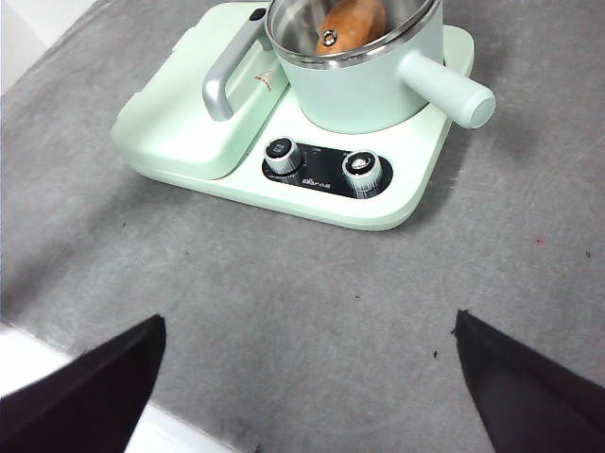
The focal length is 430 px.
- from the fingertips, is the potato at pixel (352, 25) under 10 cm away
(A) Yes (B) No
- B
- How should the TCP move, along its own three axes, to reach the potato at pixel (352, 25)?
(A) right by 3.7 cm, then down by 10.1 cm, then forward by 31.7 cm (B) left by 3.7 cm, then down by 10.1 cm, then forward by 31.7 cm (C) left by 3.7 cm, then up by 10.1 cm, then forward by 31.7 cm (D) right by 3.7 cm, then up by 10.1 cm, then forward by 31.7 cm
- D
